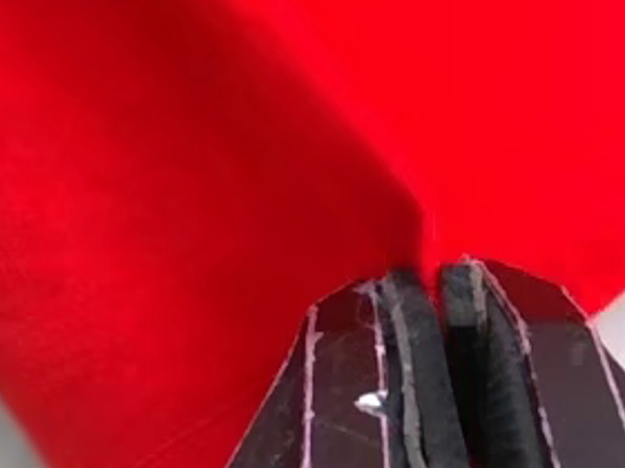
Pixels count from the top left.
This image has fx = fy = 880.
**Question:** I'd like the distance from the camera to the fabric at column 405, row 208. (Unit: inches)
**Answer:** 4.3

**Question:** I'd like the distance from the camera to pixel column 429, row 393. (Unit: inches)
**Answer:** 2.8

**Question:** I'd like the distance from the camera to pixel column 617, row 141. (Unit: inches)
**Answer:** 5.1

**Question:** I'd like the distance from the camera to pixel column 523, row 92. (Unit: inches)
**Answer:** 4.9

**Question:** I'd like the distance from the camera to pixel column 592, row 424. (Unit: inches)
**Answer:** 2.6

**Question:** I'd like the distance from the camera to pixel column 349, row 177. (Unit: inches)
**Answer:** 4.3

